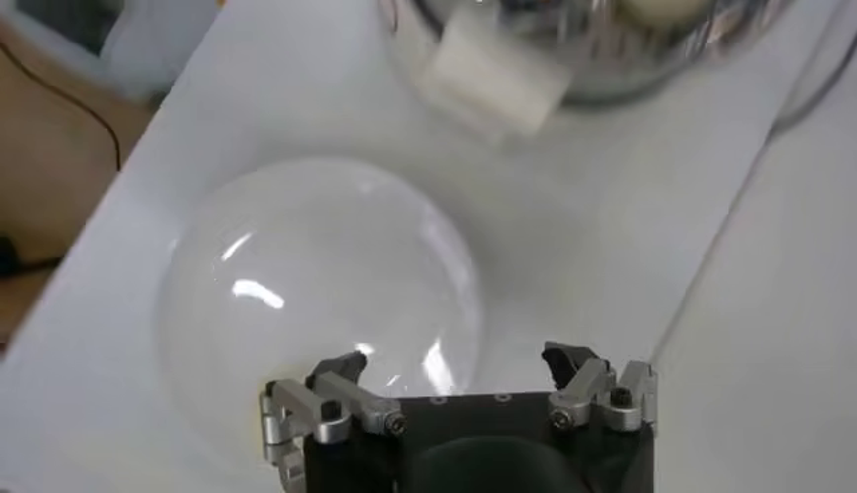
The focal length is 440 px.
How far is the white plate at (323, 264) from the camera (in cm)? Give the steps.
Physical span ≈ 31.1 cm
Opposite edges: (160, 351), (463, 245)
Apparent span = sqrt((463 - 160)^2 + (351 - 245)^2) = 321 px
Depth = focal length * physical span / apparent span = 440 * 31.1 / 321 = 42.6 cm
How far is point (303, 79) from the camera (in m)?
0.43
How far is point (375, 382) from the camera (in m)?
0.46
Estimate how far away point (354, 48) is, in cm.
44.5
